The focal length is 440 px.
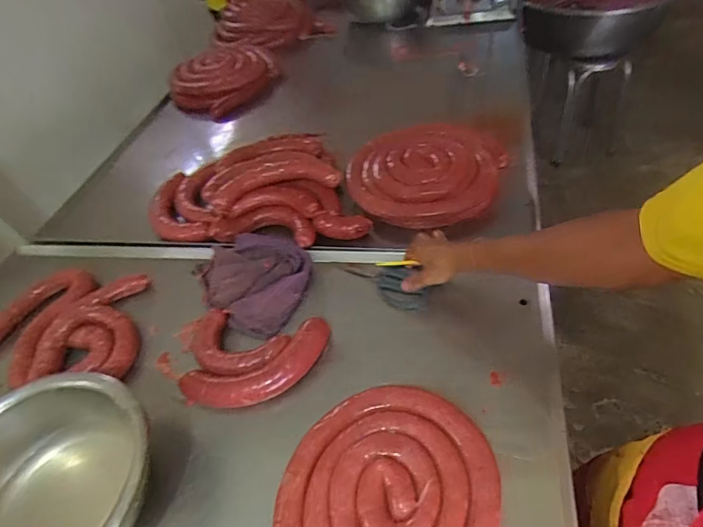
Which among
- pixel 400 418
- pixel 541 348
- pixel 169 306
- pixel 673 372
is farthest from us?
pixel 673 372

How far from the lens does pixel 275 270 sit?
2.489 ft

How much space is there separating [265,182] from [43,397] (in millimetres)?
512

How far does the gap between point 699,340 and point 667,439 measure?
3.992ft

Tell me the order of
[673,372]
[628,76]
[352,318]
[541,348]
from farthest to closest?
[628,76] → [673,372] → [352,318] → [541,348]

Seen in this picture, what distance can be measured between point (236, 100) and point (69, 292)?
739 millimetres

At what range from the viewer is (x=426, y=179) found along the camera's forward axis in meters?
0.842

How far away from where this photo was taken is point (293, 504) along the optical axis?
527 millimetres

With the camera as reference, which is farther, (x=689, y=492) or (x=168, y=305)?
(x=168, y=305)

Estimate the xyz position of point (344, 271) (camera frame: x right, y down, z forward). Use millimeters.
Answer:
(-9, 17, 798)

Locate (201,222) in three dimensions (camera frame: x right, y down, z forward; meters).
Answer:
(-0.306, -0.082, 0.939)

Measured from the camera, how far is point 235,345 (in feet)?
2.445

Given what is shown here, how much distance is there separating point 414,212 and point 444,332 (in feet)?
0.830

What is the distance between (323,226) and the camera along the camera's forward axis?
861 millimetres

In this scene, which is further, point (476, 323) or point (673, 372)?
point (673, 372)

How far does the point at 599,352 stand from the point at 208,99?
149.5 cm

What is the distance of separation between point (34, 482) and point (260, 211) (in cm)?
54.5

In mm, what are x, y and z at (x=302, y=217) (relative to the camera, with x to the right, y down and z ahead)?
(-93, -90, 888)

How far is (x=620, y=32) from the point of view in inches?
66.91

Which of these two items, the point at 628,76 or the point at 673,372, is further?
the point at 628,76

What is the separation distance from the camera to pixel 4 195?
1846 mm

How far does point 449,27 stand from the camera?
4.516 ft

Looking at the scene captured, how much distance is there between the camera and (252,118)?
129.4 centimetres
